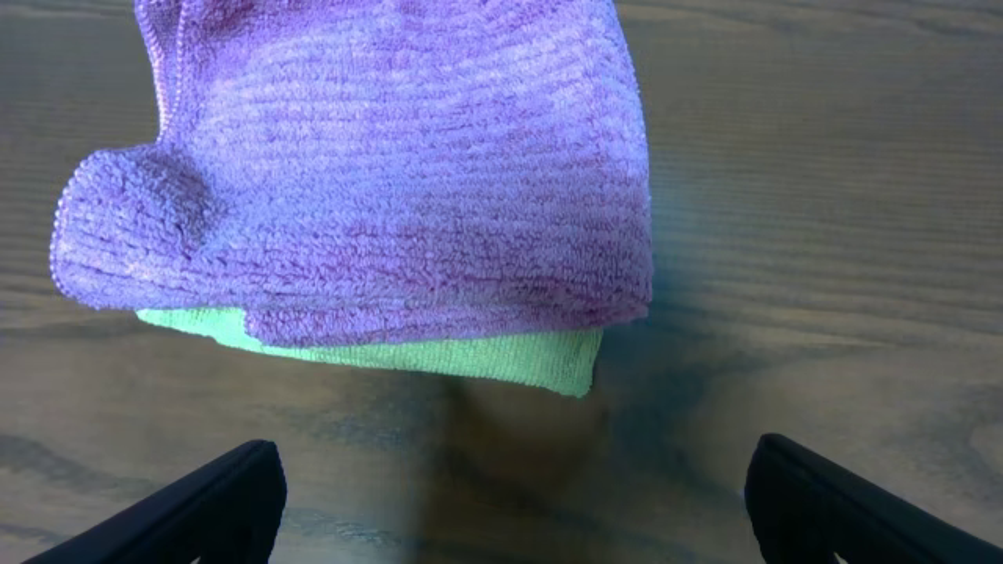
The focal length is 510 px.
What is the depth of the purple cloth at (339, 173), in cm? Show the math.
Actual size: about 15.6 cm
Edges: (76, 173), (648, 173)
Size in the image = 648 - 76 = 572 px
Distance from the camera = focal length * actual size / size in the image = 510 * 15.6 / 572 = 13.9 cm
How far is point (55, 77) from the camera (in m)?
0.274
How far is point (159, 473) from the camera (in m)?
0.183
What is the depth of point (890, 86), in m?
0.257
